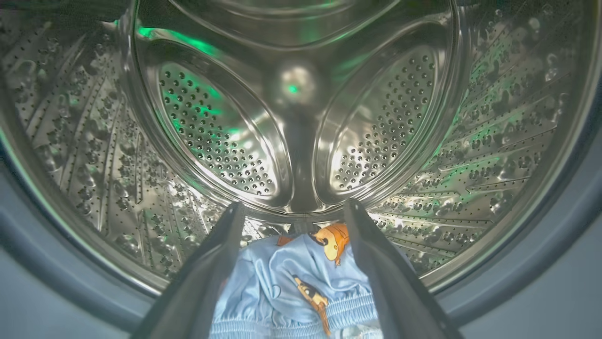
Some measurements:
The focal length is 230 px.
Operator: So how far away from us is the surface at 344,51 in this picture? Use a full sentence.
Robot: The surface at 344,51 is at a depth of 33.6 cm.
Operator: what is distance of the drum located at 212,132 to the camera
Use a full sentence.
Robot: The camera is separated from the drum located at 212,132 by 39.3 cm.
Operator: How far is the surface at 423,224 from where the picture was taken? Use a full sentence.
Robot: The z-distance from the camera to the surface at 423,224 is 33.5 cm.
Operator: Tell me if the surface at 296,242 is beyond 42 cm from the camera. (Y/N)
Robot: N
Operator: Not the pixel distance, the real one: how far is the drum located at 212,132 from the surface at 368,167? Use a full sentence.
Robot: Between the drum located at 212,132 and the surface at 368,167, the distance is 29.0 cm.
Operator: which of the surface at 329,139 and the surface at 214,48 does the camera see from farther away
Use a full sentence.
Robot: Between the surface at 329,139 and the surface at 214,48, the more distant from the lens is the surface at 329,139.
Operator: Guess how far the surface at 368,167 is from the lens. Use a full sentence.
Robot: Relative to the camera, the surface at 368,167 sits at a depth of 43.9 cm.
